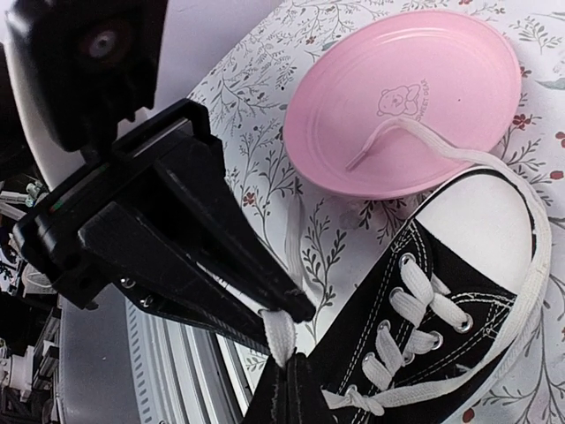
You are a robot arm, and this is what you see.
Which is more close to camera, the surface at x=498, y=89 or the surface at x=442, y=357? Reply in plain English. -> In the comparison between the surface at x=498, y=89 and the surface at x=442, y=357, the closer to the camera is the surface at x=442, y=357.
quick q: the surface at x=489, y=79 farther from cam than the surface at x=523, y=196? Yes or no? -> Yes.
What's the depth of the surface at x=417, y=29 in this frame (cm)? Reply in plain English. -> Looking through the camera, the surface at x=417, y=29 is about 22.3 cm away.
